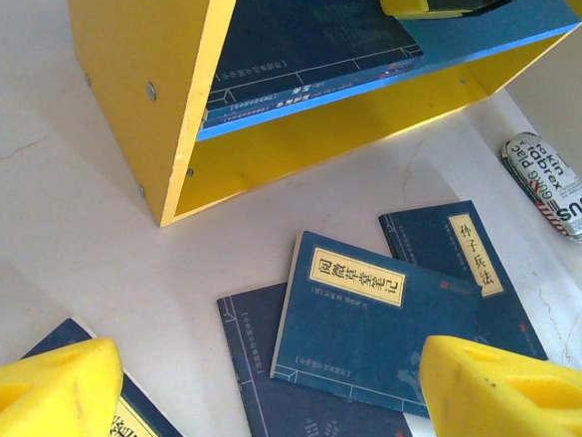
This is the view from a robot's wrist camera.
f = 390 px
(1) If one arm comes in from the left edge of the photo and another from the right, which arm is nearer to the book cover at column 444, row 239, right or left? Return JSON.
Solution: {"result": "right"}
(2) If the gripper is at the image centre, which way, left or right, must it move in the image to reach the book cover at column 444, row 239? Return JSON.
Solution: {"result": "right"}
